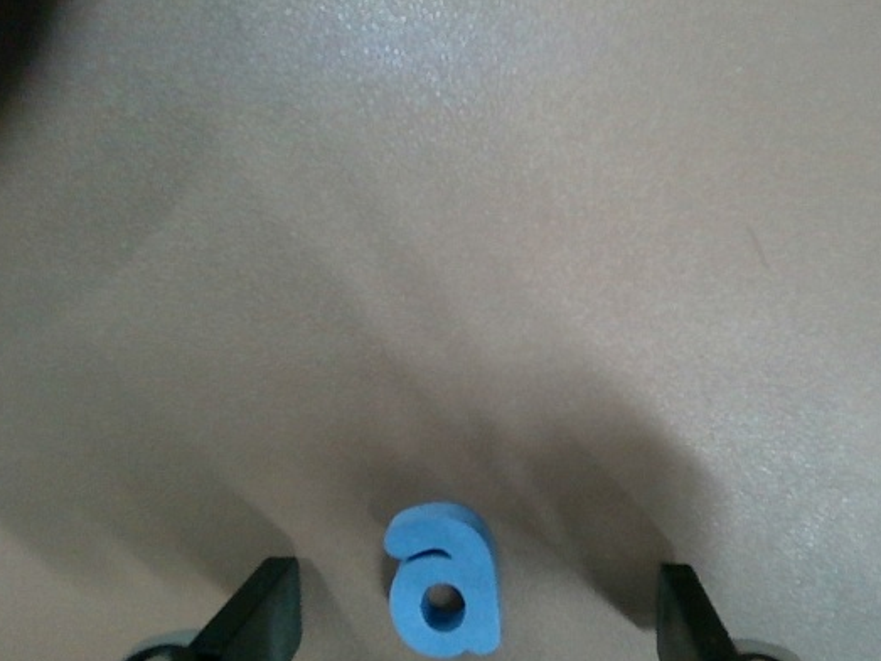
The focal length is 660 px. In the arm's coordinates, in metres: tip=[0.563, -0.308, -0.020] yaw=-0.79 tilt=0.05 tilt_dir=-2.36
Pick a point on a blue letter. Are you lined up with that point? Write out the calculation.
Blue letter: pixel (438, 542)
Spot straight below the gripper: (479, 598)
Offset right in the image ≈ -0.006 m
Offset up in the image ≈ 0.025 m
Image right, in the arm's axes = (cos(yaw), sin(yaw)) = (cos(-0.79), sin(-0.79)) = (0.704, -0.710)
Image up, in the arm's axes = (-sin(yaw), cos(yaw)) = (0.710, 0.704)
Move = offset right · image right + offset up · image up = -0.006 · (0.704, -0.710) + 0.025 · (0.710, 0.704) = (0.014, 0.022) m
Target = tip + move = (0.563, -0.308) + (0.014, 0.022) = (0.577, -0.286) m
Distance to move = √(0.014² + 0.022²) = 0.026 m
Lined up (within 0.02 m)? 0.026 ≥ 0.02, so no
